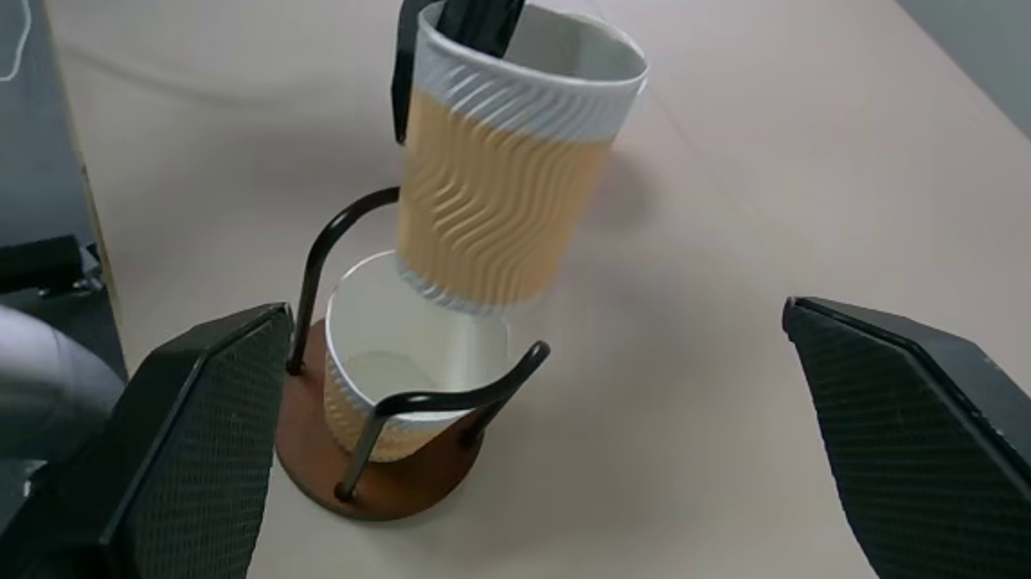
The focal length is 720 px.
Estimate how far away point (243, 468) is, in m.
0.083
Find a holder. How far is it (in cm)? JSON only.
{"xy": [357, 488], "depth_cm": 32.5}
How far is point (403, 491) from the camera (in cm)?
33.2
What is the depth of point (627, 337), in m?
0.420
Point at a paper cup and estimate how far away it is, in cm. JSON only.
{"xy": [513, 133], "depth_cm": 19.8}
